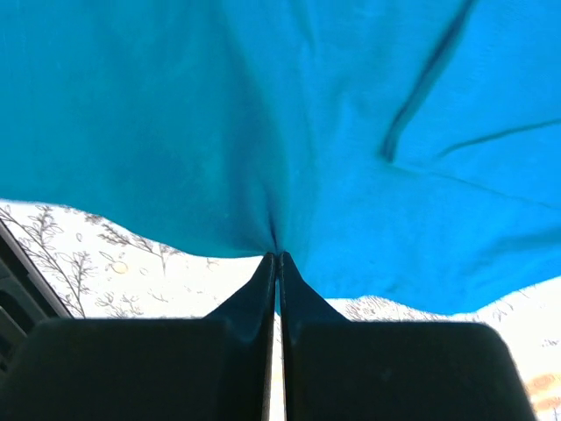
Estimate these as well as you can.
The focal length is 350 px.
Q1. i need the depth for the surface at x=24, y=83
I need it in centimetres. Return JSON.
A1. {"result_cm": 14.2}

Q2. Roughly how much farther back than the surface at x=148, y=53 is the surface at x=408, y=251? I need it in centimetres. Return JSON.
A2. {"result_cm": 6.4}

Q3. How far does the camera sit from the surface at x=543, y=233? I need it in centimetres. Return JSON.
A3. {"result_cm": 20.9}

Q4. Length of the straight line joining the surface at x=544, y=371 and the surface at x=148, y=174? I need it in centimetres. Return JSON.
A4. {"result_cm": 35.7}

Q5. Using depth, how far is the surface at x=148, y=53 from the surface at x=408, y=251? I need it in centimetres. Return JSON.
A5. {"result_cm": 17.1}

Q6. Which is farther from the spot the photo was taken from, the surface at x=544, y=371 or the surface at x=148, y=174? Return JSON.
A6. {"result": "surface at x=544, y=371"}

